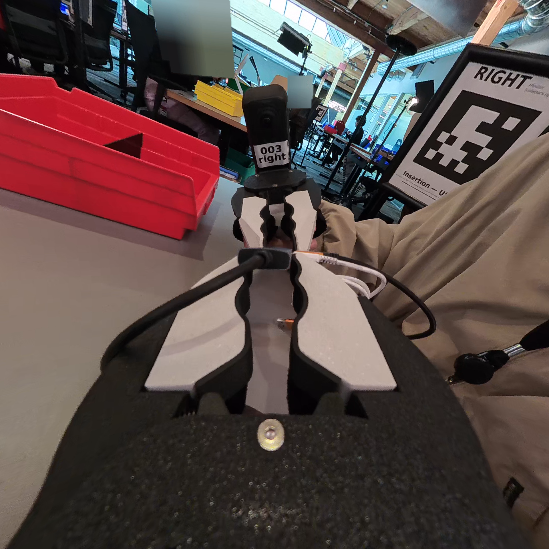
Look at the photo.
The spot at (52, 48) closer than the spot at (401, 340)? no
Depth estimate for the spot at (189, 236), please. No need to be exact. 37 cm
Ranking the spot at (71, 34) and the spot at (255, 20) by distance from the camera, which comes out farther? the spot at (255, 20)
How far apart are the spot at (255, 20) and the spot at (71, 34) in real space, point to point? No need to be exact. 445 cm
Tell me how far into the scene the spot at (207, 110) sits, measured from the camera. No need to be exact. 140 cm
